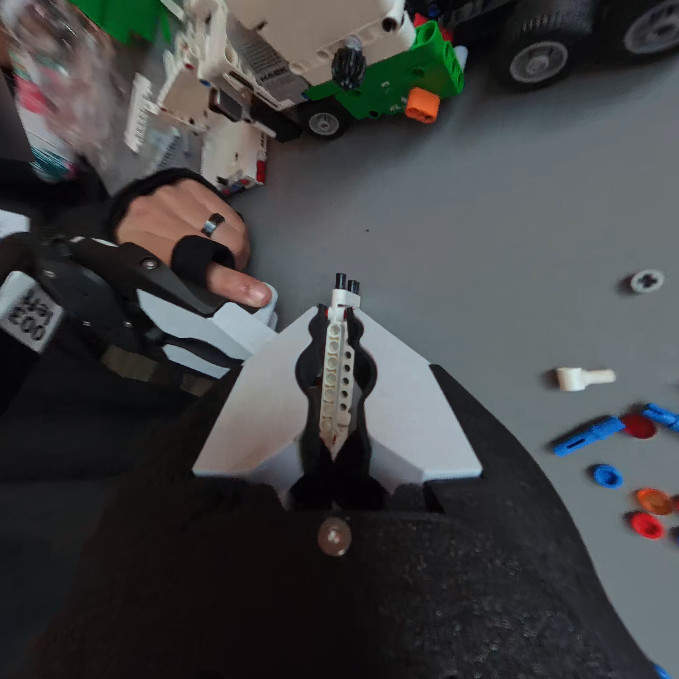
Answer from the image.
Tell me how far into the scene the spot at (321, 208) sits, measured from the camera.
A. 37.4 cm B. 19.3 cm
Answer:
B
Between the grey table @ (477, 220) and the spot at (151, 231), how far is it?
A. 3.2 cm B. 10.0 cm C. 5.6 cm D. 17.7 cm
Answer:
D
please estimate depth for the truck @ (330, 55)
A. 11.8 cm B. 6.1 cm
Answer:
A
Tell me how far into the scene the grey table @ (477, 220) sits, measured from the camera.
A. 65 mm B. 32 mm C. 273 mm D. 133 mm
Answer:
D
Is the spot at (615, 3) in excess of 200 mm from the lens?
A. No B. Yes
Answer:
A
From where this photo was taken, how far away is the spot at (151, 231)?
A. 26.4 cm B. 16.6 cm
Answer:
B
